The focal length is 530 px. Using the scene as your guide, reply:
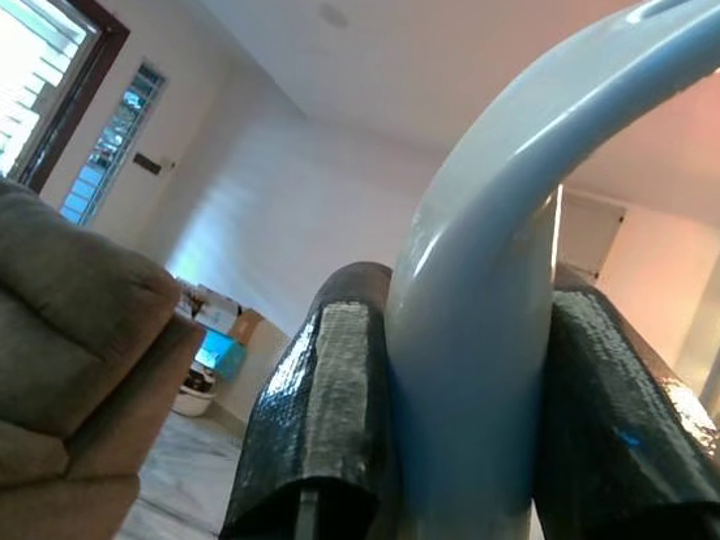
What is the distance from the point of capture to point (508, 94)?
2.66 inches

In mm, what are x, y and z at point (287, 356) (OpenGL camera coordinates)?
(-9, -11, -68)

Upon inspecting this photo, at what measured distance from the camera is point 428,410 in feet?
0.216

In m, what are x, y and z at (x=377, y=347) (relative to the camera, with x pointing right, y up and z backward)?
(0.002, -0.010, -0.067)

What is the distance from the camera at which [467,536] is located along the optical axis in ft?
0.238

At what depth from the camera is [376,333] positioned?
6.8 cm

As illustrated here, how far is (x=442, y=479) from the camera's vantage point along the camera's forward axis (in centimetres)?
6.9

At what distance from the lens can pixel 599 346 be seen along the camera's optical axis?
64 millimetres

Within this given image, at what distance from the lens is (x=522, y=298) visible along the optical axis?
0.061 m

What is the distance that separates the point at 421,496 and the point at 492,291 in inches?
1.20

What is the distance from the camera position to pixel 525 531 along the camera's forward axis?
0.244 feet

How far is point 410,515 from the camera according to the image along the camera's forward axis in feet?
0.234

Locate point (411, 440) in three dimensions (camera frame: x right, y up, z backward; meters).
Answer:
(0.007, -0.022, -0.068)

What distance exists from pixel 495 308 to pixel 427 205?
0.050ft

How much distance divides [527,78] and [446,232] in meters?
0.024
